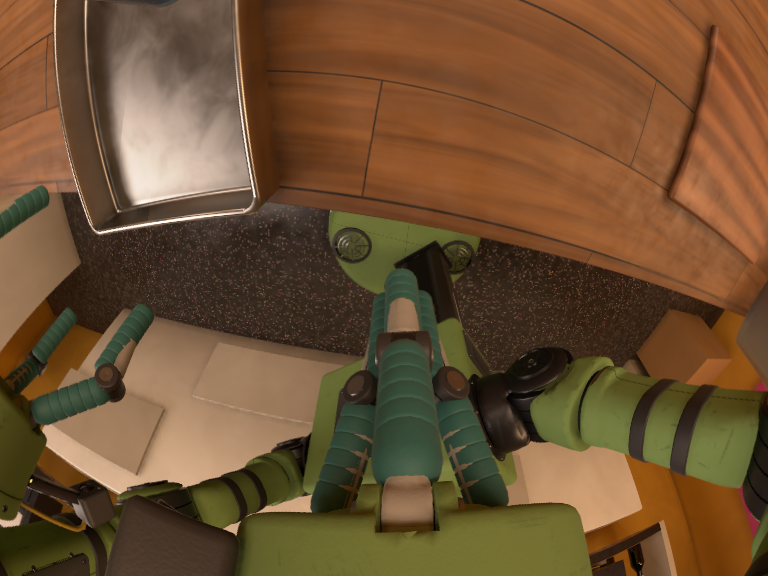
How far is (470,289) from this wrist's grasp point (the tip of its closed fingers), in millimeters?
1351

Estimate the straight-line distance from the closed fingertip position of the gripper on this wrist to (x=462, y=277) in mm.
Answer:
1299

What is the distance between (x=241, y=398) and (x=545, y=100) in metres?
1.56

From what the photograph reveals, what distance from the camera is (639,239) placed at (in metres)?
0.31

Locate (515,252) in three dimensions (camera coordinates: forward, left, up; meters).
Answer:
(1.292, -0.598, 0.161)

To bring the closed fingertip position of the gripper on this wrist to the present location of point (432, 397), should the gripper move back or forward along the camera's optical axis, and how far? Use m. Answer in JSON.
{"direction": "back", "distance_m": 0.067}

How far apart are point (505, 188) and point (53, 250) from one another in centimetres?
230.6

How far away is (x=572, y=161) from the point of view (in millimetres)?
264

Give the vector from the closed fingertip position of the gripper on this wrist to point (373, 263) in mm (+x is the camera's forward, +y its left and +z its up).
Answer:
(932, 45, 95)

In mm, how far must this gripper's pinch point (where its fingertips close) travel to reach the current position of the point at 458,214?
210

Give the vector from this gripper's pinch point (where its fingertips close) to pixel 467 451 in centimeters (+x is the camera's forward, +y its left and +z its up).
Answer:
(-5.0, -1.8, -4.2)

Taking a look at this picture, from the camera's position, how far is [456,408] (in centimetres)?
9.3

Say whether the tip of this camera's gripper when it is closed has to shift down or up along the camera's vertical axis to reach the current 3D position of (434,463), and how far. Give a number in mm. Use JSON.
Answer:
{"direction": "down", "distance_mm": 22}

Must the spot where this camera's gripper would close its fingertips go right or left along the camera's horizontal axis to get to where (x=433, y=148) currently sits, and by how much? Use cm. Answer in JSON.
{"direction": "right", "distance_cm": 3.9}

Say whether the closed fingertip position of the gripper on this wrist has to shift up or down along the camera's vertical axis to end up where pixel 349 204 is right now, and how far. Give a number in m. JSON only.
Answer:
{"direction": "up", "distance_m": 0.095}

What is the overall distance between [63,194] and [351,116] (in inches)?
83.70

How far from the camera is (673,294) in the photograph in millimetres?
1411

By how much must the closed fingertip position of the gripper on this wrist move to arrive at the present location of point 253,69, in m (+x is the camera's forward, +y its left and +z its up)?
(0.059, 0.116, 0.190)

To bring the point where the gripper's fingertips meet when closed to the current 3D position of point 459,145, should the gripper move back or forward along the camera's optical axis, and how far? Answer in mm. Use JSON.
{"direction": "forward", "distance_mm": 134}

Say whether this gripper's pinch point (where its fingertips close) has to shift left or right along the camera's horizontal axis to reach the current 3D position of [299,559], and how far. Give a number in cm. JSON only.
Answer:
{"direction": "left", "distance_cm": 2.0}
